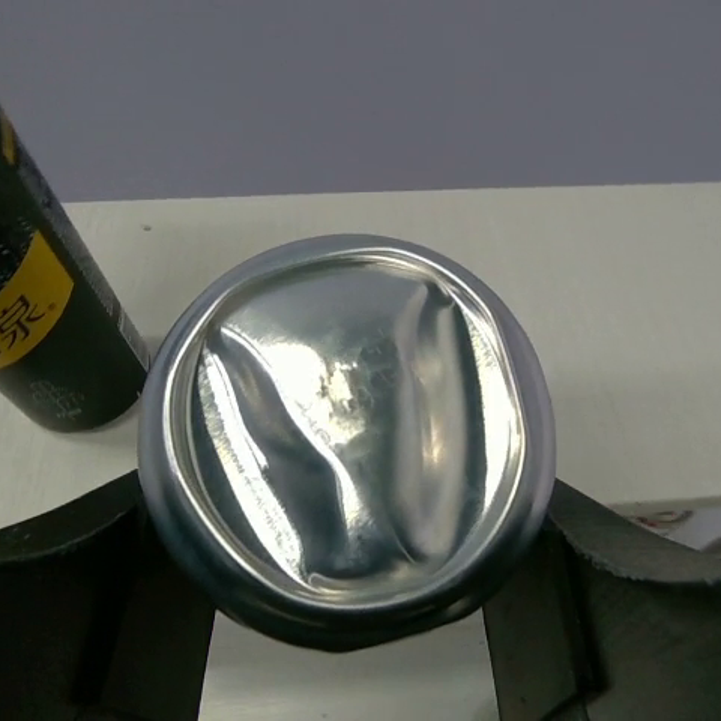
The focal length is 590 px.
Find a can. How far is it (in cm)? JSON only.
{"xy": [347, 461], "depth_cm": 8.9}
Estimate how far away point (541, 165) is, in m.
0.563
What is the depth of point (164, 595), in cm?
10.1
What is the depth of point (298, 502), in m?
0.086
